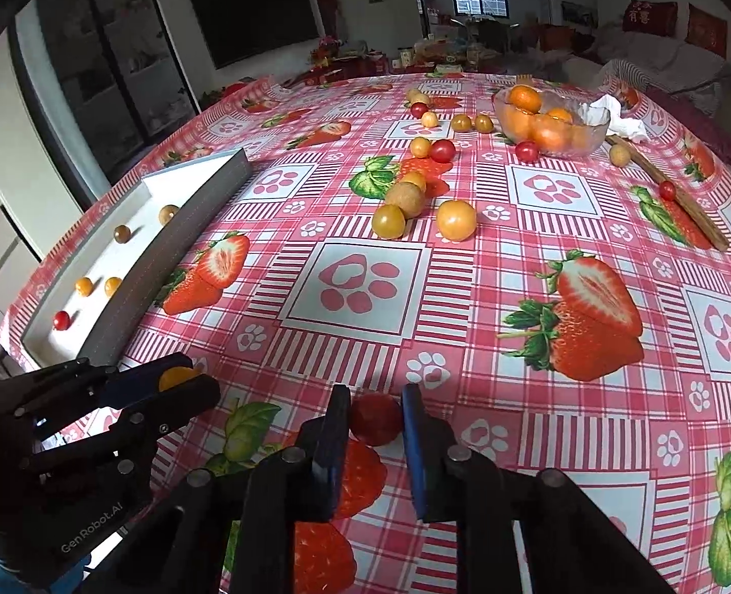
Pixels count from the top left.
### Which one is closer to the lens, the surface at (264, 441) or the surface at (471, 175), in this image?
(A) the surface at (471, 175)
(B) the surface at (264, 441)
B

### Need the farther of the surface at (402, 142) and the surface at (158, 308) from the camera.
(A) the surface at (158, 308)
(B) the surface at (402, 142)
B

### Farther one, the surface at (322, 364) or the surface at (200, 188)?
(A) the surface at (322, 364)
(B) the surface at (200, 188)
B

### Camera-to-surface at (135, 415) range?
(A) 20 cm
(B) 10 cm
B

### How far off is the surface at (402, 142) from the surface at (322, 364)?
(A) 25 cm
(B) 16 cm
A

